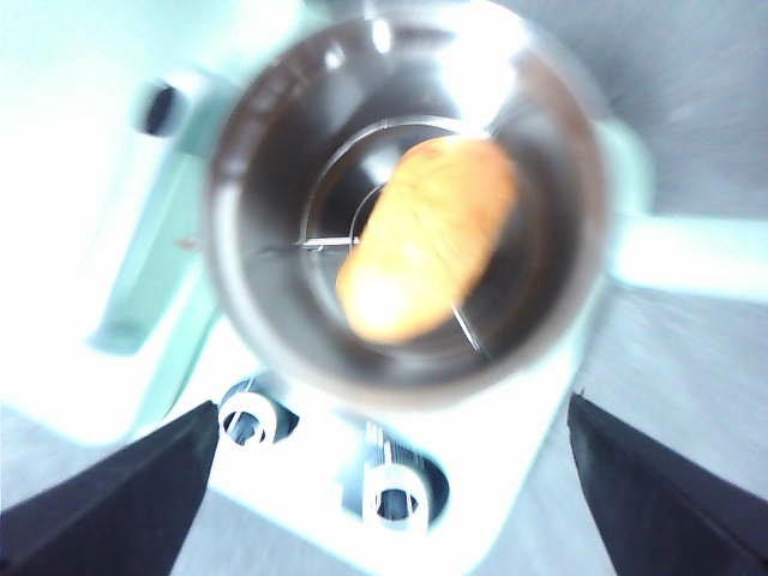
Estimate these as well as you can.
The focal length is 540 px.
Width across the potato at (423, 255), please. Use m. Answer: 0.050 metres
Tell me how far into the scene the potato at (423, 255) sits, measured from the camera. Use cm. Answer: 20.3 centimetres
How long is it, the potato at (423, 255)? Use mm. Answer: 92 millimetres
